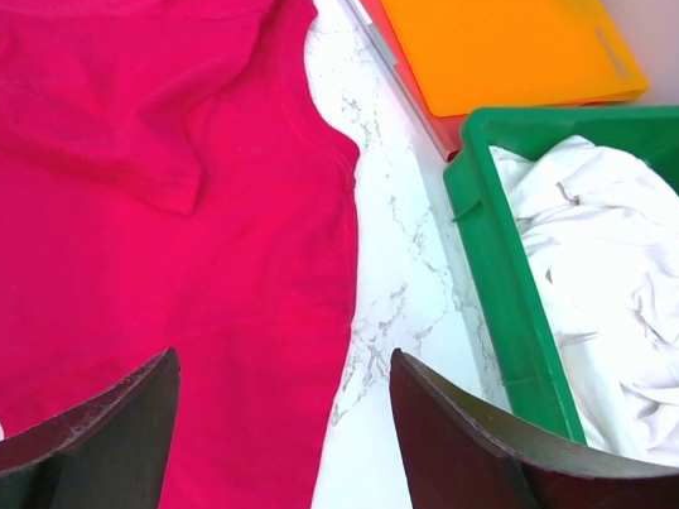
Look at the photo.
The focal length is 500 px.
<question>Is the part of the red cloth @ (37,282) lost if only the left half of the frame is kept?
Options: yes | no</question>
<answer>no</answer>
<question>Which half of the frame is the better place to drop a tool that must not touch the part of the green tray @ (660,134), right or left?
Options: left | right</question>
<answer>left</answer>
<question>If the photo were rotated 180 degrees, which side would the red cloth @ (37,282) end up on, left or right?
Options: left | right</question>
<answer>right</answer>
